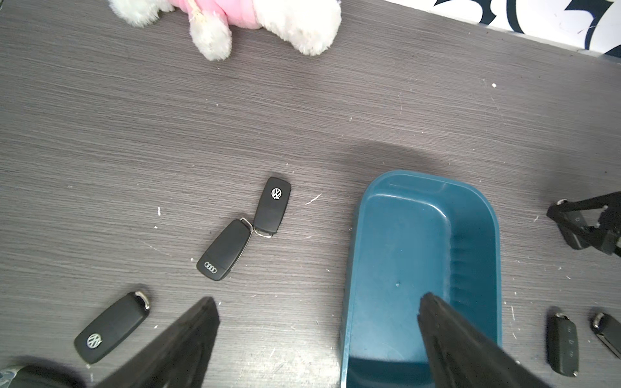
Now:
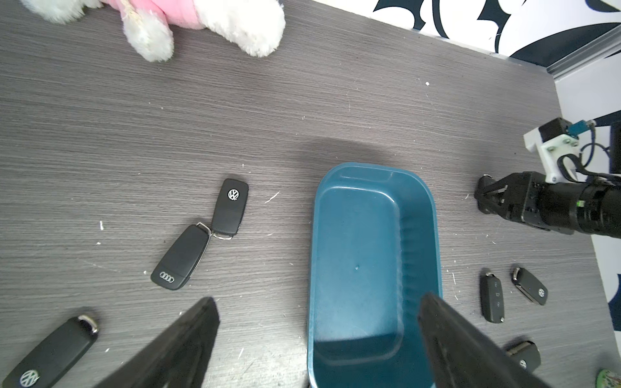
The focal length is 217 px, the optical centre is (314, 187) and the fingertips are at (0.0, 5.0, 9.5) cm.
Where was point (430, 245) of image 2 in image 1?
[488, 271]
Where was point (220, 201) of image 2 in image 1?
[263, 199]
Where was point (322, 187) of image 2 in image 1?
[367, 194]
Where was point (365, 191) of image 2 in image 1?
[413, 201]
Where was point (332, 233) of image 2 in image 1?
[374, 243]
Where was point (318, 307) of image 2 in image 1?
[353, 321]
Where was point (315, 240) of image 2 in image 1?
[357, 248]
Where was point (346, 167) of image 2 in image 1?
[395, 175]
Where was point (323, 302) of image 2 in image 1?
[358, 315]
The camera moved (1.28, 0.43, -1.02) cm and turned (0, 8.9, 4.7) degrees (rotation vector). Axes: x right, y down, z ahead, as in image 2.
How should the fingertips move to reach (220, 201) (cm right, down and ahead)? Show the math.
Match in image 1: (263, 199)
Lens distortion: small
Without the rotation = (263, 199) rotated by (0, -8.9, -4.7) degrees = (227, 205)
Disparity in x = 227 - 220 = 7 px, too small to triangulate
Depth by eye ~ 26.5 cm
Right of the camera = (x - centre x) * depth / focal length = (220 - 314) * 26.5 / 217 = -11.5 cm
Down from the camera = (y - centre y) * depth / focal length = (201 - 187) * 26.5 / 217 = 1.7 cm
Offset = (right, down, depth) - fingertips = (-11.5, 1.7, 26.5) - (0.0, 5.0, 9.5) = (-11.5, -3.3, 17.0) cm
Between the fingers? no
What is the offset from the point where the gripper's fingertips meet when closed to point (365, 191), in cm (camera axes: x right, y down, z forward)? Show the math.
Match in image 1: (413, 201)
Lens distortion: small
Without the rotation = (413, 201) rotated by (0, -8.9, -4.7) degrees = (375, 194)
Disparity in x = 375 - 365 = 10 px
Pixels from centre = 375 - 314 = 61 px
Depth = (focal length * move right - pixels from centre * move ahead) / disparity = (217 * 1.28 - 61 * (-1.02)) / 10 = (277.76 - (-62.22)) / 10 = 339.98 / 10 = 34.0 cm
Right of the camera = (x - centre x) * depth / focal length = (365 - 314) * 34.0 / 217 = 8.0 cm
Down from the camera = (y - centre y) * depth / focal length = (191 - 187) * 34.0 / 217 = 0.6 cm
Offset = (right, down, depth) - fingertips = (8.0, 0.6, 34.0) - (0.0, 5.0, 9.5) = (8.0, -4.4, 24.5) cm
Between the fingers? no
